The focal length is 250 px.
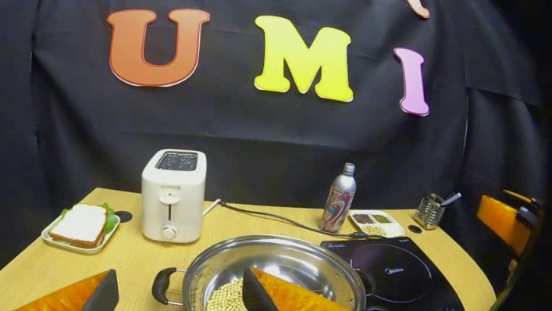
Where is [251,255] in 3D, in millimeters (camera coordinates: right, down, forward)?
(-30, 183, 377)

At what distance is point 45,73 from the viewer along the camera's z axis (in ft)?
1.55

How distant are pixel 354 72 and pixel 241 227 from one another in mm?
667

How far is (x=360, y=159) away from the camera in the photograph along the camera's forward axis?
2.819 ft

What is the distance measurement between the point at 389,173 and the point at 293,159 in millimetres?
405

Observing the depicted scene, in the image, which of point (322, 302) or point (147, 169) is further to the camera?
point (147, 169)

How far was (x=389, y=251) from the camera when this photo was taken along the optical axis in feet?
1.50

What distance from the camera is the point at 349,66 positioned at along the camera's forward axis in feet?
2.58

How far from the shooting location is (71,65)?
50.2 centimetres

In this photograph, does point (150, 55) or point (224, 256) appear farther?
point (150, 55)

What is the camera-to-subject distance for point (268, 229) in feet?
1.84

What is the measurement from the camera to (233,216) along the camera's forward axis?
0.58m

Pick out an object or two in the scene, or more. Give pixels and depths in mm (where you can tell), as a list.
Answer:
- induction cooktop (403, 277)
- steel pot (276, 271)
- toaster (173, 205): 399 mm

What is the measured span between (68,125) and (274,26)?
2.363 ft

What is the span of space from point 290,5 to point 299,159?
1.886 ft

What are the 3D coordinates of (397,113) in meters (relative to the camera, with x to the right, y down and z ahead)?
(0.474, -0.175, 0.853)

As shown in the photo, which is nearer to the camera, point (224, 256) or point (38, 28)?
point (224, 256)

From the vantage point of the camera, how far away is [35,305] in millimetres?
52
